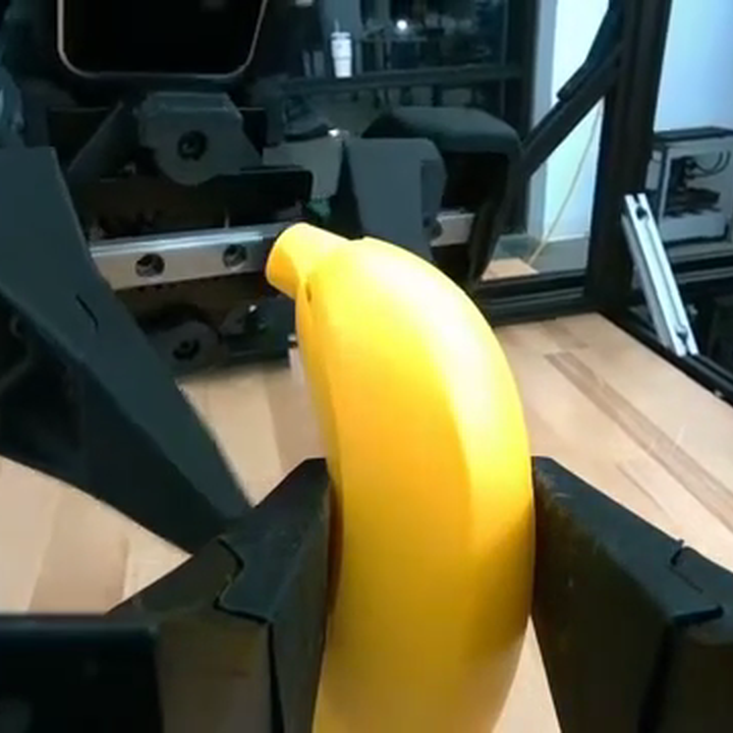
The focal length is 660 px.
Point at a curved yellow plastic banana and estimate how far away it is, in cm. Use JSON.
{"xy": [408, 369], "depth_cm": 8.9}
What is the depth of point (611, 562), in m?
0.069
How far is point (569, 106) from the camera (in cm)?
54.7
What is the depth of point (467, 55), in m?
3.341
